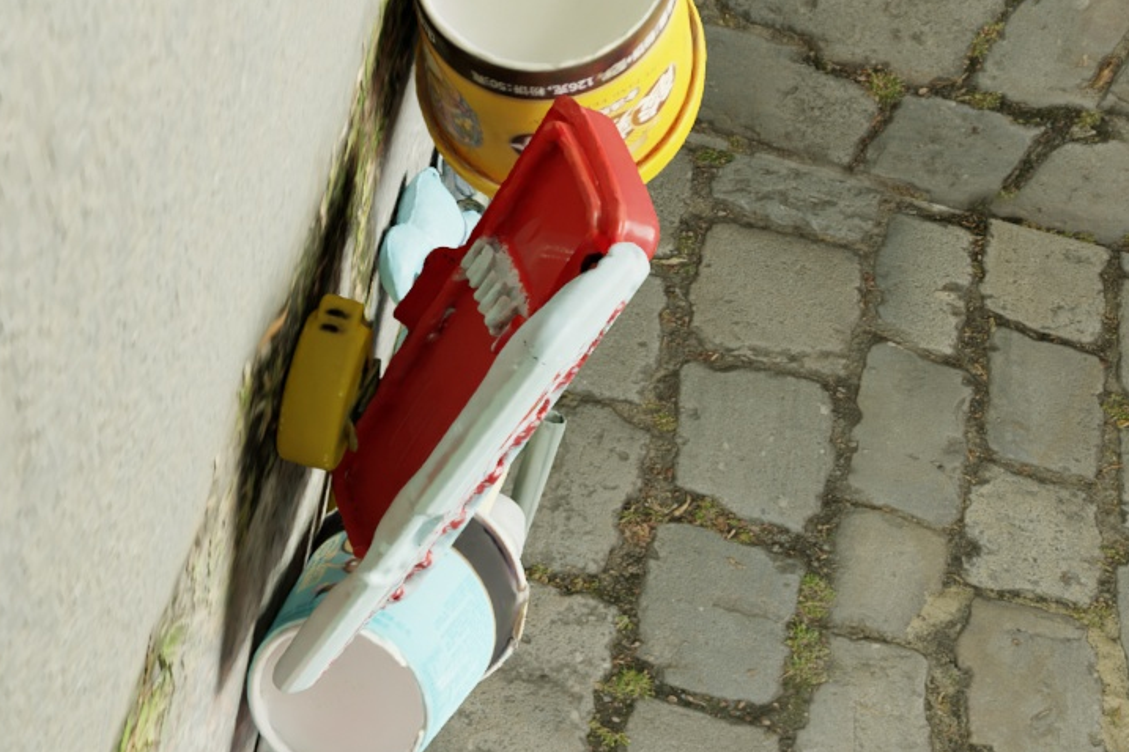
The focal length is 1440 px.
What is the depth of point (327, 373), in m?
0.498
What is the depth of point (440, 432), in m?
0.482
